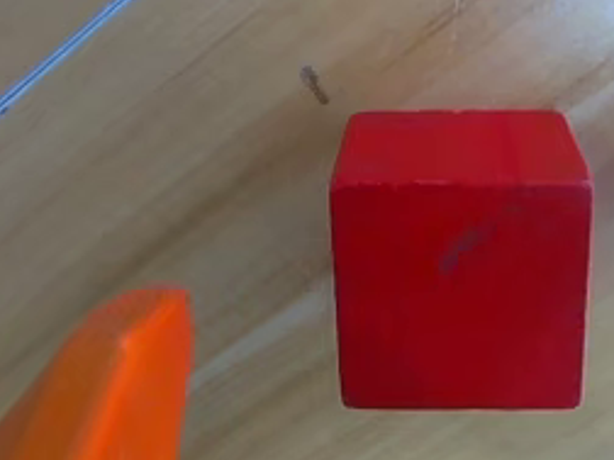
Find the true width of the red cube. 3.9 centimetres
